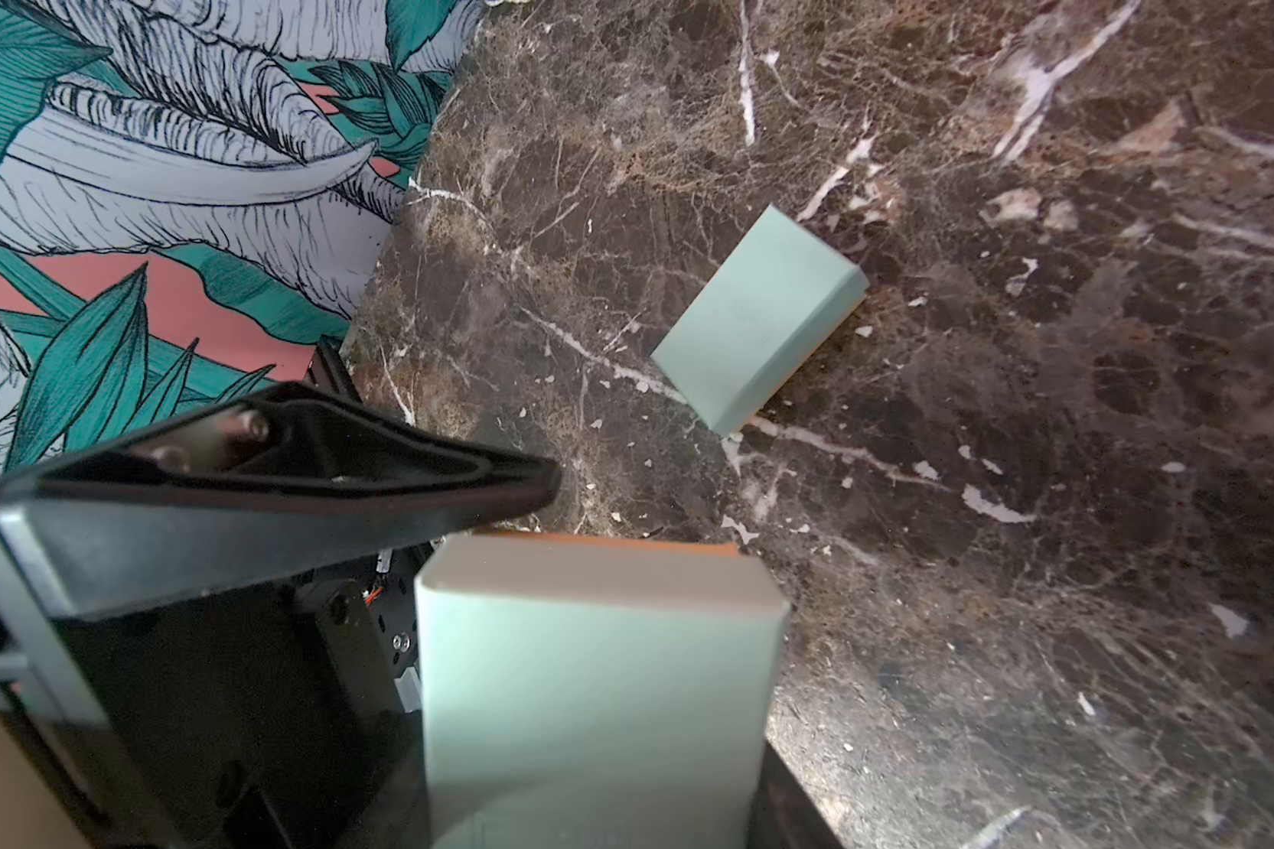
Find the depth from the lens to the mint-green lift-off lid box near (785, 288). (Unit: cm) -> 21.3 centimetres
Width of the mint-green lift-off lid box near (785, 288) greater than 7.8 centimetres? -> No
